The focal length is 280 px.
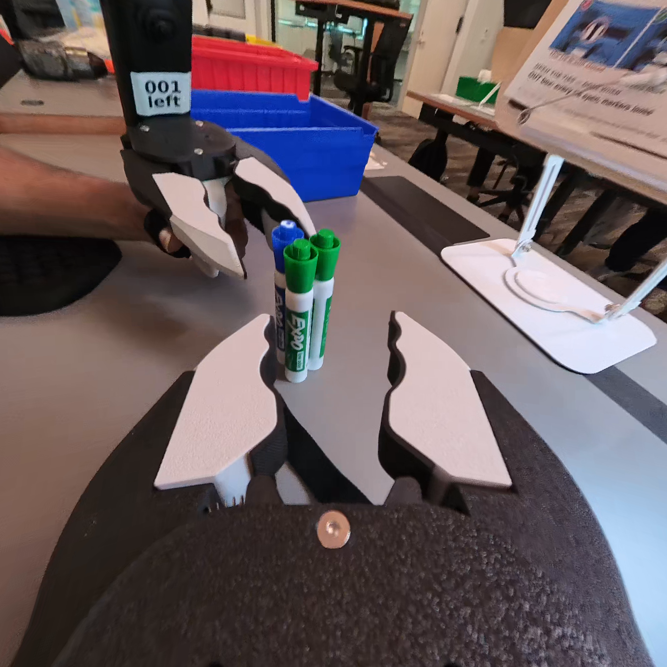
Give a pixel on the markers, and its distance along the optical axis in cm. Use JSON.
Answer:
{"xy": [301, 310], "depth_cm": 16.9}

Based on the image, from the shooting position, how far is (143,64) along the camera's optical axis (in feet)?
0.57

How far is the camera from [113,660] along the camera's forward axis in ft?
0.12

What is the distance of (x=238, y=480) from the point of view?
0.07 meters

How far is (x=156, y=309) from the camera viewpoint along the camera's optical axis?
0.26 metres

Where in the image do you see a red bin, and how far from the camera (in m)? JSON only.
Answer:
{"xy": [249, 68], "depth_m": 0.633}

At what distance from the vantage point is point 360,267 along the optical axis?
1.145 ft

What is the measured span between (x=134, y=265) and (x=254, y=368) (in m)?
0.29

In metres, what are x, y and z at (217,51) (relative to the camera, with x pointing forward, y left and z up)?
(0.585, 0.242, 0.590)

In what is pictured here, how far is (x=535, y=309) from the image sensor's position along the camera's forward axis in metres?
0.33

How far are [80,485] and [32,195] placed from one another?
26.3cm

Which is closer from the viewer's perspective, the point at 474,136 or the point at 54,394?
the point at 54,394

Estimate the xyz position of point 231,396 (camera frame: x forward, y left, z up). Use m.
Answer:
(0.082, 0.030, -0.018)

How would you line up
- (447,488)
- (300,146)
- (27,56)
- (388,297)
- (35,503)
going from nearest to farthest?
(447,488), (35,503), (388,297), (300,146), (27,56)

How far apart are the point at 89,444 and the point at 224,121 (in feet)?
1.72

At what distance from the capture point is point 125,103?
0.642ft

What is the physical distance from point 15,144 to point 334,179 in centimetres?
53.1

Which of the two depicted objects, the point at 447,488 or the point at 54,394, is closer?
the point at 447,488

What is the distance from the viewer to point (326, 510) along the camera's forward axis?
52 millimetres
